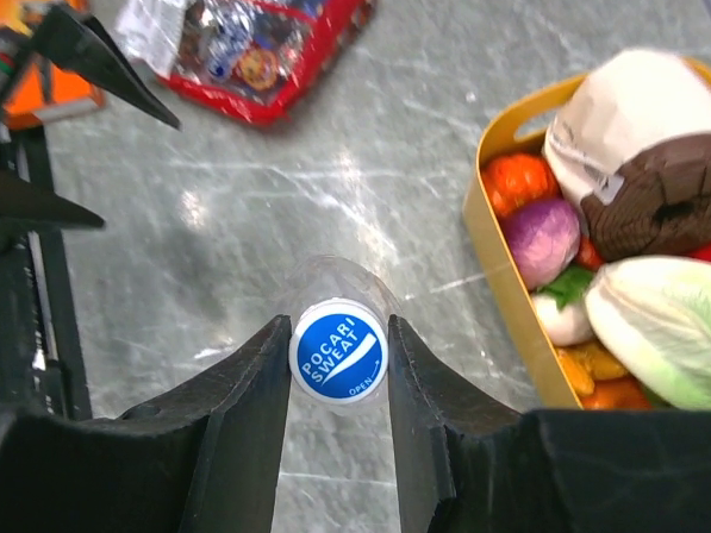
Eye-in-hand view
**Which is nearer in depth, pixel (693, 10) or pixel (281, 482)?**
pixel (281, 482)

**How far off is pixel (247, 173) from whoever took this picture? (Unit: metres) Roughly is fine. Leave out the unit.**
0.47

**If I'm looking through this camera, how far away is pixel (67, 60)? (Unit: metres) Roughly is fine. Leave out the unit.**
0.22

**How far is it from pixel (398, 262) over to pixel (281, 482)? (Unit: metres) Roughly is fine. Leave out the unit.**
0.23

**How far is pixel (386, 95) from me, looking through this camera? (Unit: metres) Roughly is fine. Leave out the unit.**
0.48

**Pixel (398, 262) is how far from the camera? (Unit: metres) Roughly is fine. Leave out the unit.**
0.45

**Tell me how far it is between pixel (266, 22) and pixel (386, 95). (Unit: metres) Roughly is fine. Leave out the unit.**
0.14

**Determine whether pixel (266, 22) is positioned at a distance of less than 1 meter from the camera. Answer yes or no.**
yes

